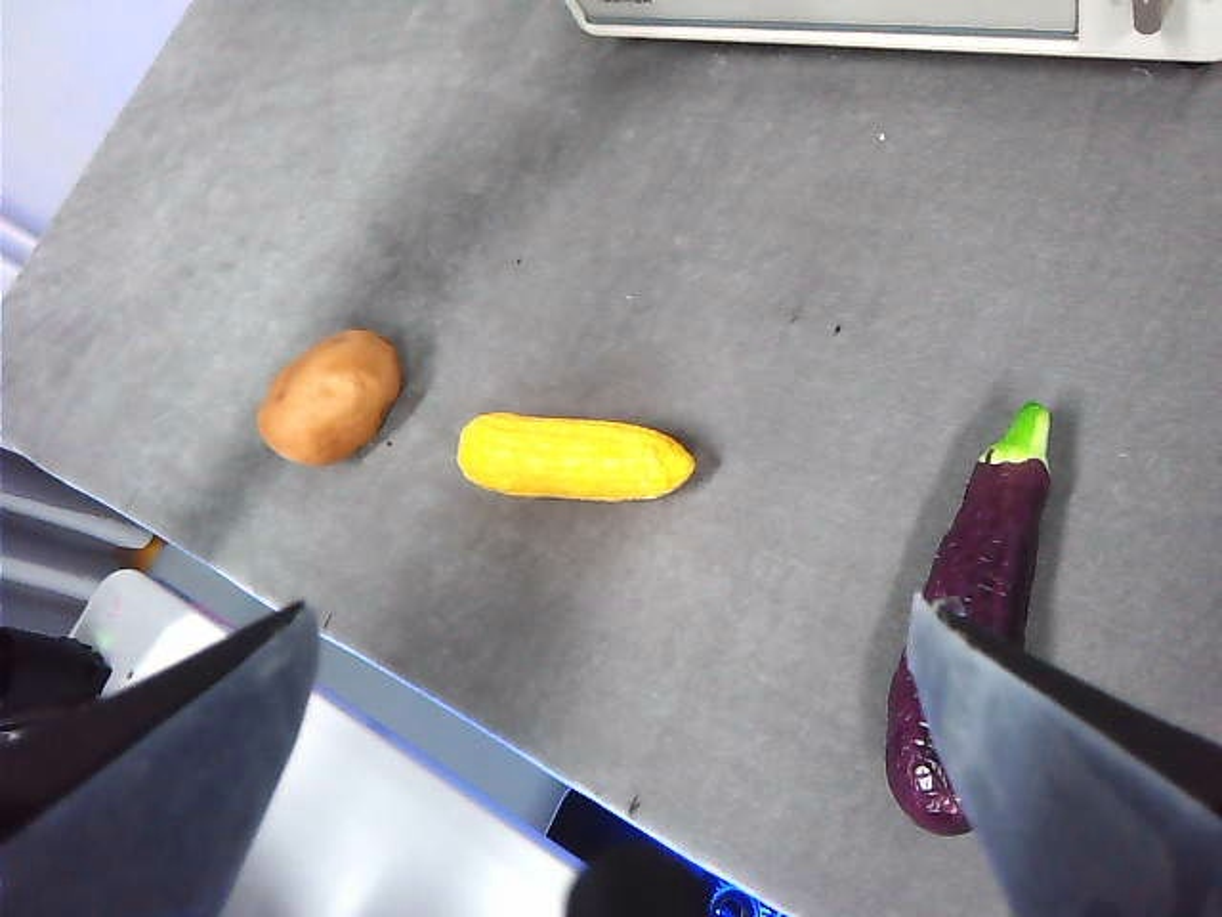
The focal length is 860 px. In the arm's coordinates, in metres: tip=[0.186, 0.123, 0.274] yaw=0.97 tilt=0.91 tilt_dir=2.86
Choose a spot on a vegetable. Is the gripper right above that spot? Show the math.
Vegetable: pixel (986, 553)
Spot straight below the gripper: (864, 795)
Gap right in the image ≈ 0.062 m
Gap up in the image ≈ 0.083 m
Image right, in the arm's axes = (cos(yaw), sin(yaw)) = (cos(0.97), sin(0.97)) = (0.565, 0.825)
Image up, in the arm's axes = (-sin(yaw), cos(yaw)) = (-0.825, 0.565)
Move = gap right × image right + gap up × image up = 0.062 × (0.565, 0.825) + 0.083 × (-0.825, 0.565) = (-0.033, 0.098) m
Goal = tip + move = (0.186, 0.123) + (-0.033, 0.098) = (0.153, 0.221) m
Length of the move = √((-0.033)² + 0.098²) = 0.103 m
Lined up (within 0.02 m)? 0.103 ≥ 0.02, so no
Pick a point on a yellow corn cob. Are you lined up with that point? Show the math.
Yellow corn cob: pixel (510, 453)
Spot straight below the gripper: (864, 795)
Gap right in the image ≈ -0.152 m
Gap up in the image ≈ 0.163 m
Image right, in the arm's axes = (cos(yaw), sin(yaw)) = (cos(0.97), sin(0.97)) = (0.565, 0.825)
Image up, in the arm's axes = (-sin(yaw), cos(yaw)) = (-0.825, 0.565)
Move = gap right × image right + gap up × image up = -0.152 × (0.565, 0.825) + 0.163 × (-0.825, 0.565) = (-0.220, -0.033) m
Goal = tip + move = (0.186, 0.123) + (-0.220, -0.033) = (-0.034, 0.090) m
Length of the move = √((-0.220)² + (-0.033)²) = 0.222 m
Lined up (within 0.02 m)? 0.222 ≥ 0.02, so no
